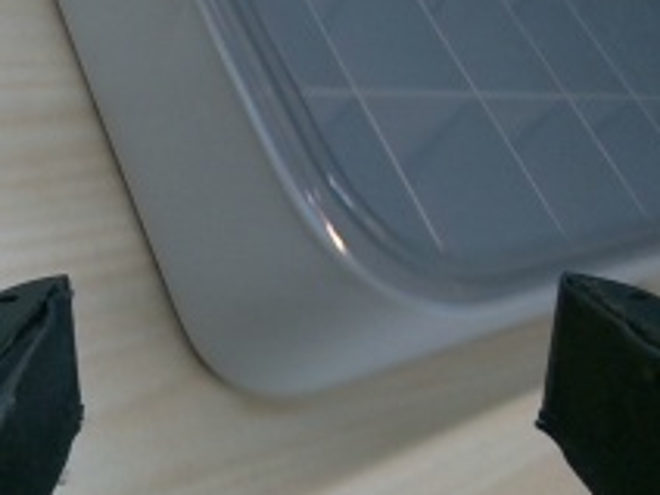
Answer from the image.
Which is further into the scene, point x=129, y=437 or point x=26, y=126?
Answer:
point x=26, y=126
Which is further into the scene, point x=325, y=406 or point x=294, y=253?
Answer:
point x=325, y=406
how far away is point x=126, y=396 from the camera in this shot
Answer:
18.2 cm
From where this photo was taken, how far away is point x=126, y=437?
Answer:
17.7 cm
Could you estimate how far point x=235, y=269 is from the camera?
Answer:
17.9 cm
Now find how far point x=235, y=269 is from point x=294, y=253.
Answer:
2.4 cm
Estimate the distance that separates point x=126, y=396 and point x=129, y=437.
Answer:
1.1 cm
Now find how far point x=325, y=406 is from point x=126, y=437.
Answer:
6.9 cm
